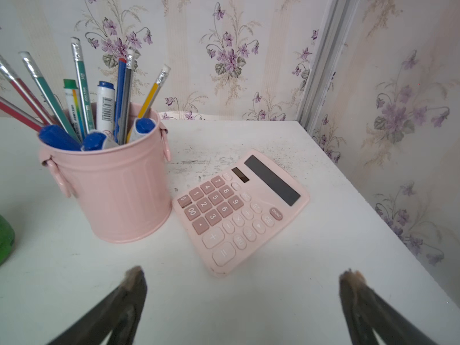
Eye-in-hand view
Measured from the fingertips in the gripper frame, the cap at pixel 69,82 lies 16.6 cm to the left, 7.7 cm up and 13.9 cm forward.
